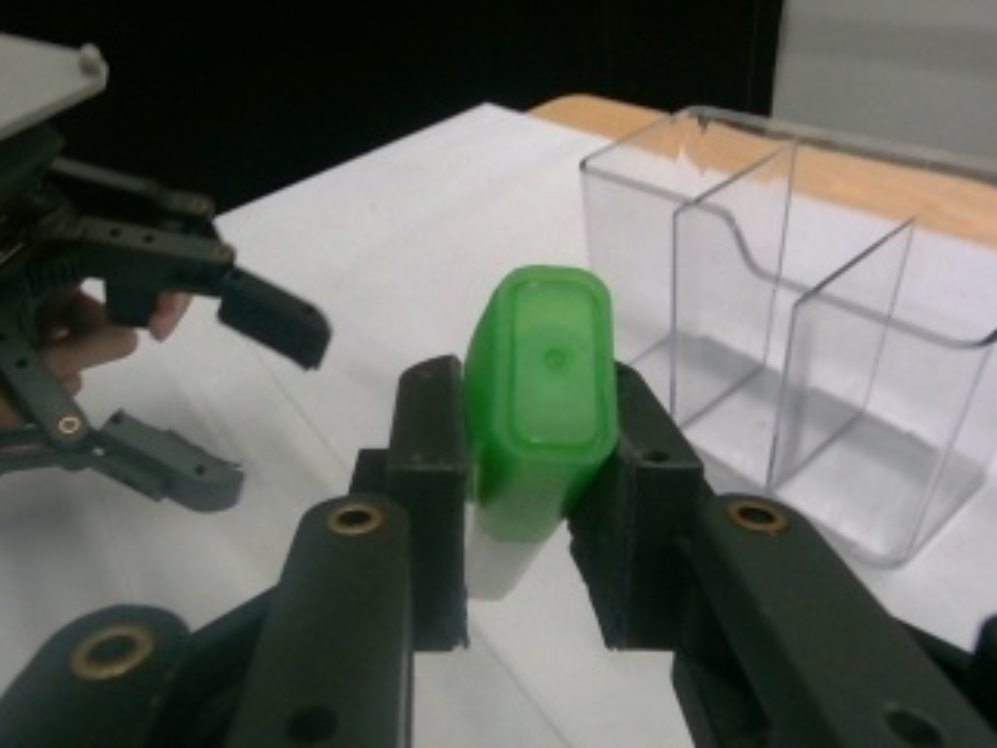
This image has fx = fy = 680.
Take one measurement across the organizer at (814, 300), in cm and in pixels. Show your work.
Real span ≈ 11.7 cm
Opposite edges: (717, 467), (866, 141)
Apparent span = √((866 − 717)² + (467 − 141)²) = 358 px
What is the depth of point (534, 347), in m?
0.084
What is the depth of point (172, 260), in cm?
22.3
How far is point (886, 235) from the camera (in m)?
0.215
